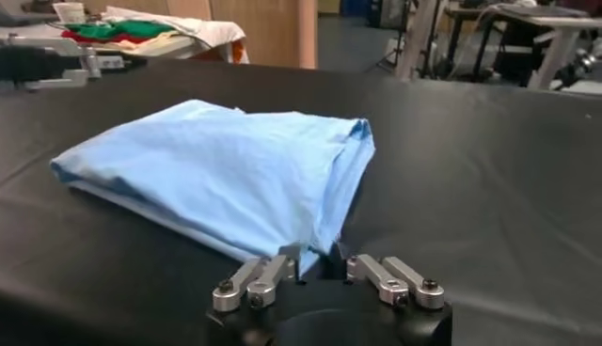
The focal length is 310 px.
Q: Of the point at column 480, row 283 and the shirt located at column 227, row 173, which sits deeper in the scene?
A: the shirt located at column 227, row 173
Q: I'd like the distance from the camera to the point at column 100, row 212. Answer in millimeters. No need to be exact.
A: 281 millimeters
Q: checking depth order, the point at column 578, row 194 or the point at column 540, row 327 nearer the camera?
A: the point at column 540, row 327
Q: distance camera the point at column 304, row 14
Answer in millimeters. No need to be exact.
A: 1630 millimeters
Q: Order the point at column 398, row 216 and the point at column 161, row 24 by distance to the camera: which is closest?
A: the point at column 398, row 216
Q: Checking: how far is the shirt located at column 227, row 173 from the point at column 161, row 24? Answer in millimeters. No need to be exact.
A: 923 millimeters
